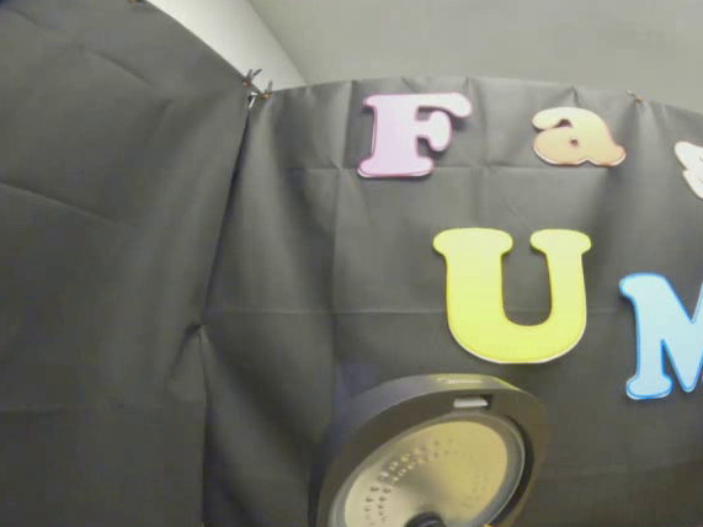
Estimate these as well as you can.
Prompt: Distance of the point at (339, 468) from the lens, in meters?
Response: That's 0.268 meters.

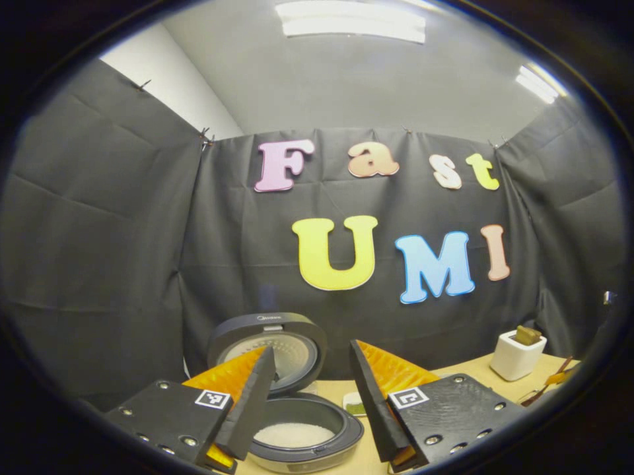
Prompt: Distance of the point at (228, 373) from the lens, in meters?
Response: That's 0.094 meters.

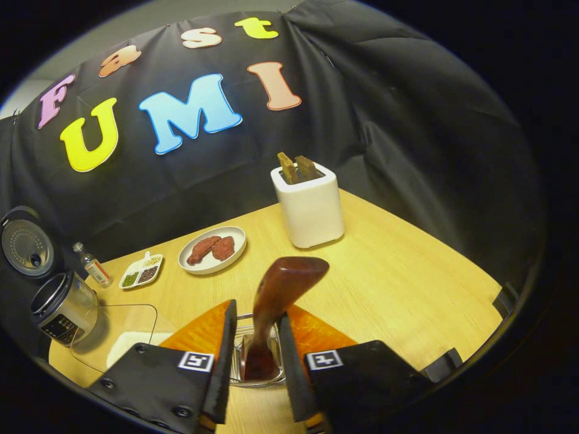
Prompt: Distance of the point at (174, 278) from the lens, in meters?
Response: That's 0.418 meters.

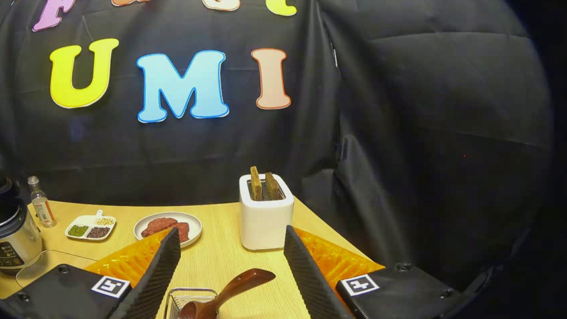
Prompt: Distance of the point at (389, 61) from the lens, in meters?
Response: That's 0.702 meters.

